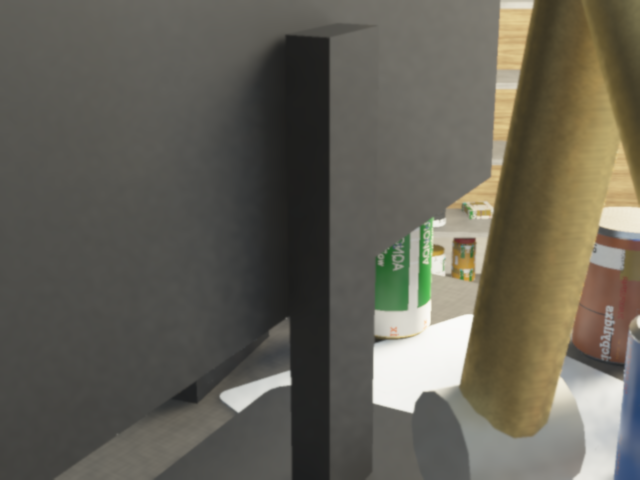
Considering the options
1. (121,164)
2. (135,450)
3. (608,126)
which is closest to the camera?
(608,126)

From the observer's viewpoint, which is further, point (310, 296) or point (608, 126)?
point (310, 296)

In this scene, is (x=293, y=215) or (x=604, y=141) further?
(x=293, y=215)

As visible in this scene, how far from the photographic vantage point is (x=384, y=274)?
795 mm

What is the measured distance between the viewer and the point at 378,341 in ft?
2.683

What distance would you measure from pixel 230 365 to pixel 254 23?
358mm

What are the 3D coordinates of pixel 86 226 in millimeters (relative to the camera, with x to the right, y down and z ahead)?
(-90, -5, 383)

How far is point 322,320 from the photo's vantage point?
52.7 cm

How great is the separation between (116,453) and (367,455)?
17.2 cm

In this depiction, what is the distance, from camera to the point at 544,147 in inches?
14.49

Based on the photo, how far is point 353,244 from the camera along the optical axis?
53.6 centimetres

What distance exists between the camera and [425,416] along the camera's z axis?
462 millimetres

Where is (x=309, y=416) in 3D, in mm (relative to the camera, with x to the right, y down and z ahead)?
(-6, 98, 550)

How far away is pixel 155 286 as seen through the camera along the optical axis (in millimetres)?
428

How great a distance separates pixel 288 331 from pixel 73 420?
45.0 cm

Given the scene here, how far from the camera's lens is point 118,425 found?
420 millimetres

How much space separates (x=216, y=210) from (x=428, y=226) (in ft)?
1.186

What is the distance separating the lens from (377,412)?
2.232ft

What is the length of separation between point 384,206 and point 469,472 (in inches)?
9.33

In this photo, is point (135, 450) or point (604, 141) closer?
point (604, 141)

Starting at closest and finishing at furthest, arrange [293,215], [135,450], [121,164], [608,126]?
[608,126] → [121,164] → [293,215] → [135,450]

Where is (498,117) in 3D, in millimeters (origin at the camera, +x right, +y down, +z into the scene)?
(697, -478, 3871)

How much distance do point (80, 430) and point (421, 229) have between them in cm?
43.8
